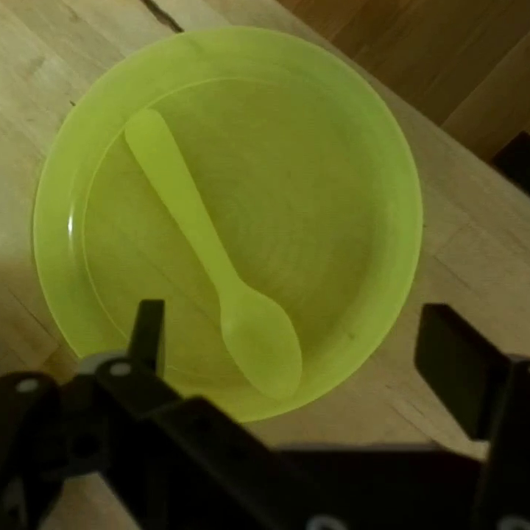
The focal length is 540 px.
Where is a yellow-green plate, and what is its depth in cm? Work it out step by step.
Location: (324, 221)
Edge pixels: (53, 143), (411, 286)
Apparent size = √((411 − 53)² + (286 − 143)²) = 386 px
Real size ≈ 18.2 cm
Depth = focal length × real size ÷ apparent size = 540 × 18.2 ÷ 386 = 25.5 cm
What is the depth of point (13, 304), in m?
0.304
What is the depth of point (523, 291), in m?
0.232
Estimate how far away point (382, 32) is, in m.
1.121
